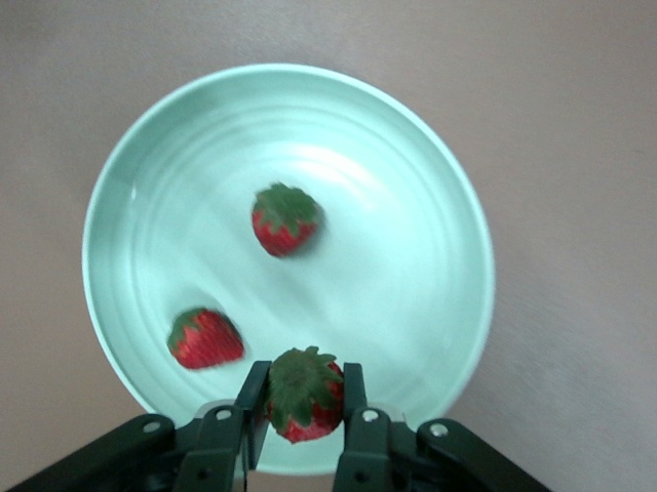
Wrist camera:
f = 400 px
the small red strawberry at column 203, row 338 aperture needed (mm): 34
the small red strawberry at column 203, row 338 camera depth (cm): 20
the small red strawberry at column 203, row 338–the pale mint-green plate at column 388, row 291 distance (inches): 4
